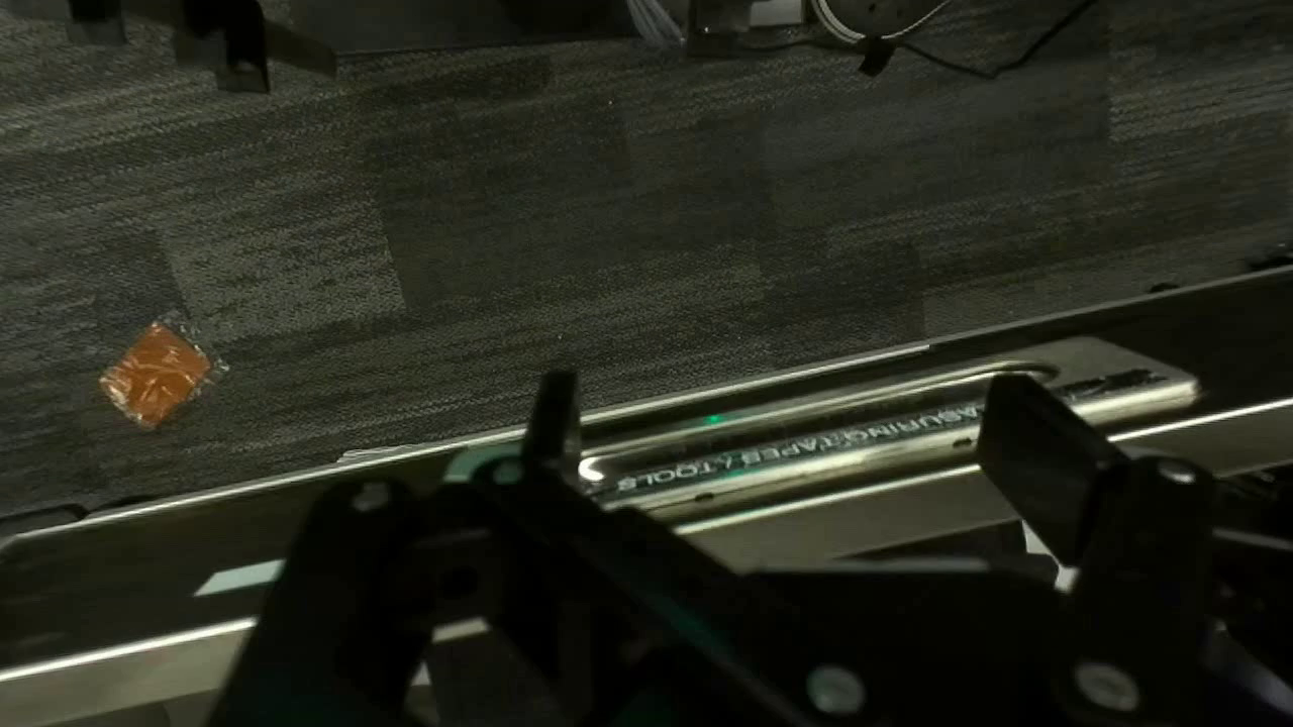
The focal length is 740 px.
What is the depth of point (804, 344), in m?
1.042
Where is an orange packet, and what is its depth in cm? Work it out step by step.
Pixel: (157, 374)
Endpoints: (128, 350), (184, 402)
Apparent size = √((184 − 128)² + (402 − 350)²) = 76 px
True size ≈ 10.0 cm
Depth = focal length × true size / apparent size = 740 × 10.0 / 76 = 97.4 cm
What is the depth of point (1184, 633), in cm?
7.4
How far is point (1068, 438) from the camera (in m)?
0.129
